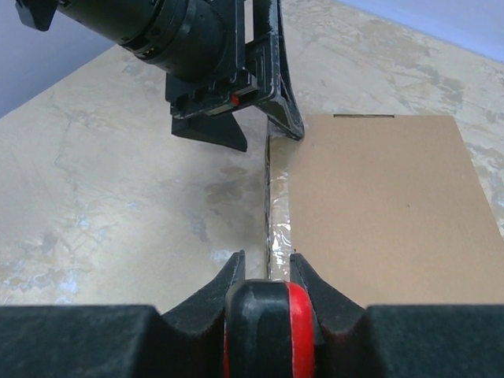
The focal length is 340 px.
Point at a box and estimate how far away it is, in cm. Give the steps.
Location: (377, 204)
Opposite edges: (268, 211), (489, 208)
Size in pixels = sqrt((489 - 268)^2 + (211 - 208)^2) = 221 px
Actual size: about 19.1 cm
Distance = focal length * actual size / size in pixels = 340 * 19.1 / 221 = 29.4 cm
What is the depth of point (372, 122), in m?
0.329
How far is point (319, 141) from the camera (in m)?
0.317
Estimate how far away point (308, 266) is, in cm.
11.7
